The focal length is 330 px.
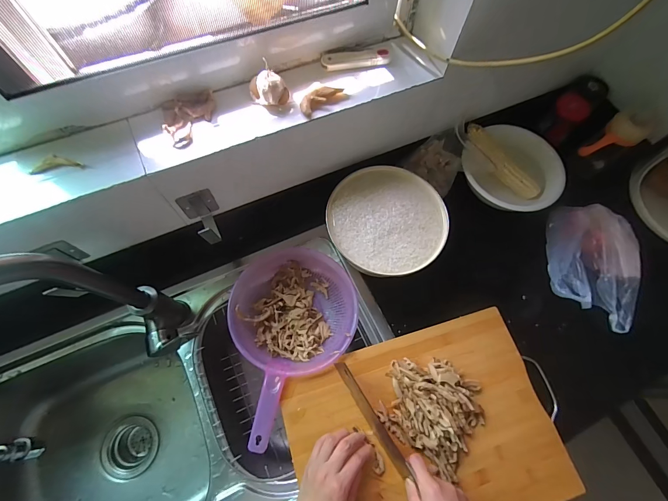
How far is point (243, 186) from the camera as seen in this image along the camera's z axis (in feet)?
1.815

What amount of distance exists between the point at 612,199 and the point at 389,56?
597mm

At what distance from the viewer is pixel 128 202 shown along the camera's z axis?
0.474 meters

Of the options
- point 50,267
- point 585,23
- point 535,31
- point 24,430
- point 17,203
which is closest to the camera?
point 50,267

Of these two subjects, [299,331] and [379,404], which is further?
[299,331]

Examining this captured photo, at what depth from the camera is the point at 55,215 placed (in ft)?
1.387

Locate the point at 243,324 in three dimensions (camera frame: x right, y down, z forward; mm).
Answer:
(-152, 125, 547)

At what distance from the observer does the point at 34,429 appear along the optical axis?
0.636m

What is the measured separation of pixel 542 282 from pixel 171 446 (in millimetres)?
780

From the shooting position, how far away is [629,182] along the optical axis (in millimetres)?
691

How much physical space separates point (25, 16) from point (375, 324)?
1.966 feet

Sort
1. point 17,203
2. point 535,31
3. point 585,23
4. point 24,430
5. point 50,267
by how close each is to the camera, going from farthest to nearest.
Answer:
point 24,430 > point 535,31 > point 585,23 > point 17,203 > point 50,267

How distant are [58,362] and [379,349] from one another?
2.123ft

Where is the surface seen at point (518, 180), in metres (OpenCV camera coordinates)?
(0.359, -0.137, 0.635)

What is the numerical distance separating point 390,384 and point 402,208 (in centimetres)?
28.7

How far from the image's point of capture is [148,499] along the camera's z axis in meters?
0.619

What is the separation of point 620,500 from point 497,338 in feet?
4.216

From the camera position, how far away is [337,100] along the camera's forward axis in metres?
0.462

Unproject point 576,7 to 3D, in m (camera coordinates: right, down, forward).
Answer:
(0.360, -0.360, 0.485)

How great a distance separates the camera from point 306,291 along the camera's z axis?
2.033ft

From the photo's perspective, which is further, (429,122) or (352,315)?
(429,122)

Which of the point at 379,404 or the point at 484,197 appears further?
the point at 484,197

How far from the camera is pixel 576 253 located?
0.570 meters
